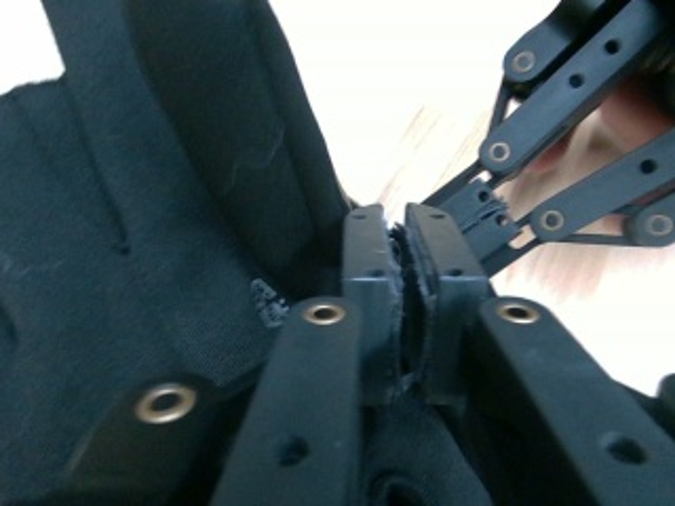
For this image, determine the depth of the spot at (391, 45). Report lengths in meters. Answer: 0.186 meters
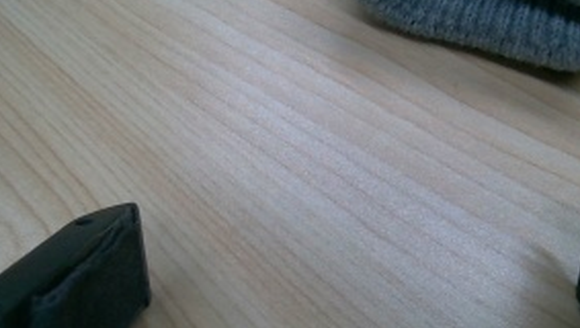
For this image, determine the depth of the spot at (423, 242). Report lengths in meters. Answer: 0.099 meters
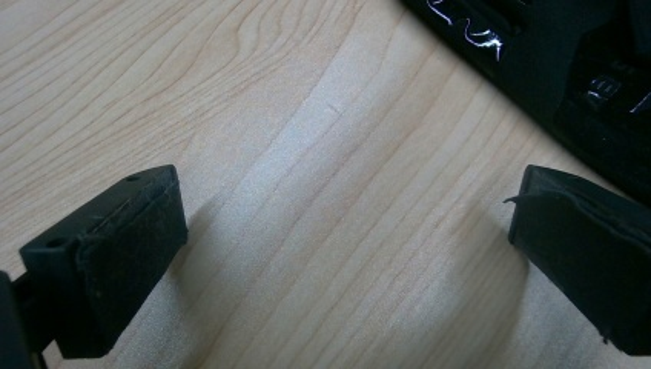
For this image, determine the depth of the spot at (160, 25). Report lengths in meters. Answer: 0.126 meters
